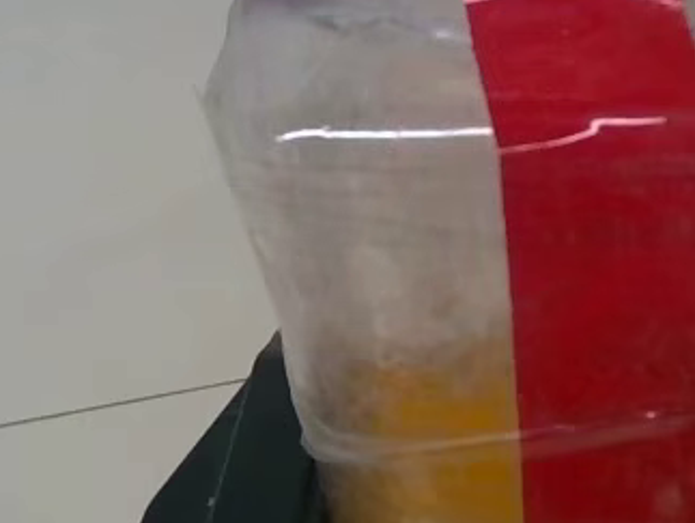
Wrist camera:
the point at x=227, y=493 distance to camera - 6 centimetres
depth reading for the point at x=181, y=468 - 7 centimetres
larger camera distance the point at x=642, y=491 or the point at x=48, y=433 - the point at x=48, y=433
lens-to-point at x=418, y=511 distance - 6 centimetres
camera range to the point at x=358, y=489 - 6 centimetres
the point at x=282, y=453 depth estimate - 7 centimetres
